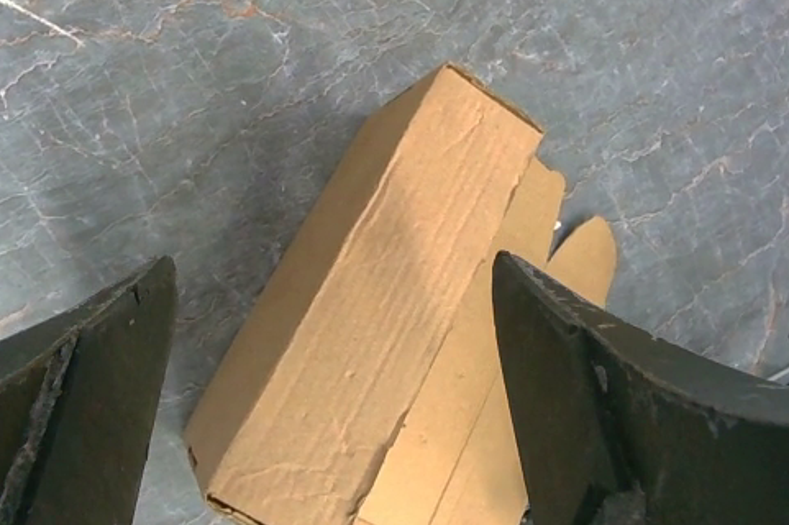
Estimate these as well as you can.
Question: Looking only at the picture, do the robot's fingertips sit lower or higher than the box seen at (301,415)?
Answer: The robot's fingertips are higher in the picture.

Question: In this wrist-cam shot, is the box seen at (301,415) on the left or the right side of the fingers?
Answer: I'm going with left.

